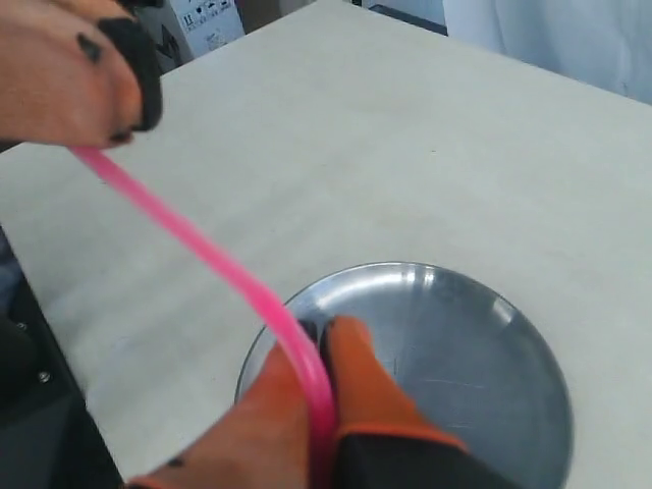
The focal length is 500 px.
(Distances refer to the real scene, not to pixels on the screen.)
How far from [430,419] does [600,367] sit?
0.142 meters

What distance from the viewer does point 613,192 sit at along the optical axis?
52.7 centimetres

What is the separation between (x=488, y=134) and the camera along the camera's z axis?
613 millimetres

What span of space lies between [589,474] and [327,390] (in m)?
0.350

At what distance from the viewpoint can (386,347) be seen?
43.4 cm

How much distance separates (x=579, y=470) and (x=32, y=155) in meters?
0.759

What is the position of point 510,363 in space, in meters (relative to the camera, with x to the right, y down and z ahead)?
(0.150, 0.113, 0.407)

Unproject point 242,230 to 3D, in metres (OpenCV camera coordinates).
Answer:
(-0.092, 0.009, 0.563)

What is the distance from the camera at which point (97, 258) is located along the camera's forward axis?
0.569m

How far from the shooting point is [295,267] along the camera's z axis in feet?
1.692

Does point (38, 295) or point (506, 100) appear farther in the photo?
point (506, 100)

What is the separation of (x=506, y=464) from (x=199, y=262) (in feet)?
1.132

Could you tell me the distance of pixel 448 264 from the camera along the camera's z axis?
0.488 m

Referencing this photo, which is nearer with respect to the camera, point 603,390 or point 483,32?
point 603,390

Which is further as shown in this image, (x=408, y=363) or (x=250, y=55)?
(x=250, y=55)

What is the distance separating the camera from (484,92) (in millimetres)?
676

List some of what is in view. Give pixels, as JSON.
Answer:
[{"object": "stick", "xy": [205, 250]}]

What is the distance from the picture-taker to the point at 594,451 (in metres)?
0.360
